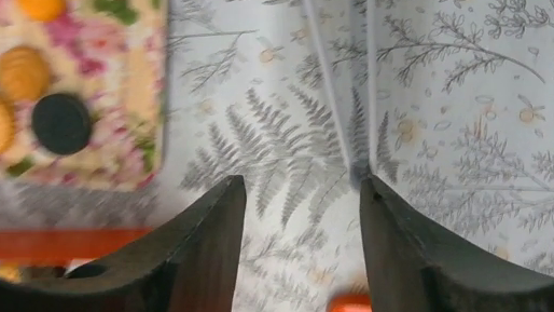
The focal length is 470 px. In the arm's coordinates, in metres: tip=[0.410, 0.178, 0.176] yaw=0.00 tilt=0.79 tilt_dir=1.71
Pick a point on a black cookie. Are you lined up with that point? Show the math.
Black cookie: at (61, 121)
Spot straight below the gripper: (340, 130)
Gap right in the image ≈ -0.199 m
Gap up in the image ≈ 0.007 m
Image right, in the arm's axes = (cos(yaw), sin(yaw)) = (cos(0.00), sin(0.00)) = (1.000, 0.000)
Image up, in the arm's axes = (-sin(yaw), cos(yaw)) = (0.000, 1.000)
Move = gap right × image right + gap up × image up = -0.199 × (1.000, 0.000) + 0.007 × (0.000, 1.000) = (-0.199, 0.007) m
Target = tip + move = (0.410, 0.178) + (-0.199, 0.007) = (0.211, 0.185) m
Distance to move = √((-0.199)² + 0.007²) = 0.199 m
Lined up (within 0.02 m)? 0.199 ≥ 0.02, so no
